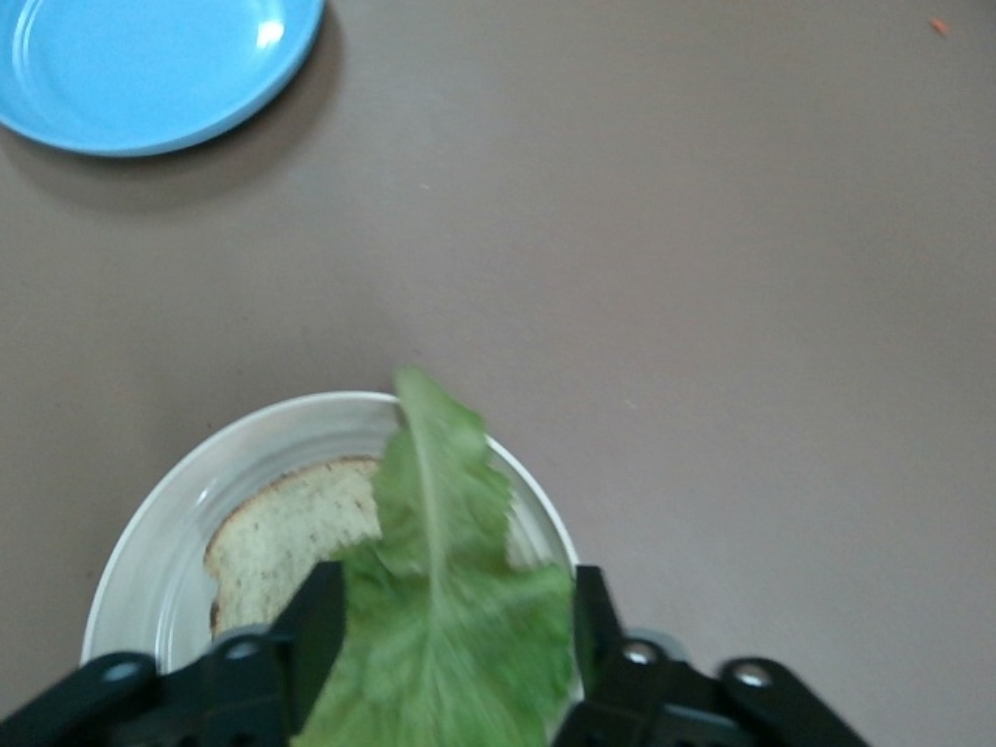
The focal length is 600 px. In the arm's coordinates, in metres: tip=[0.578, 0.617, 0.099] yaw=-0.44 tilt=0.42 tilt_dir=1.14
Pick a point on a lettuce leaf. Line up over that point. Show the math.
Lettuce leaf: at (455, 660)
Where the gripper would land: (474, 586)
Error right in the image ≈ -0.007 m
Error up in the image ≈ -0.027 m
Image right, in the arm's axes = (cos(yaw), sin(yaw)) = (cos(-0.44), sin(-0.44)) = (0.905, -0.426)
Image up, in the arm's axes = (-sin(yaw), cos(yaw)) = (0.426, 0.905)
Move = error right · image right + error up · image up = -0.007 · (0.905, -0.426) + (-0.027) · (0.426, 0.905) = (-0.018, -0.021) m
Goal = tip + move = (0.578, 0.617) + (-0.018, -0.021) = (0.560, 0.596) m
Distance to move = √((-0.018)² + (-0.021)²) = 0.028 m
Lined up before moving (within 0.02 m)? 0.028 ≥ 0.02, so no
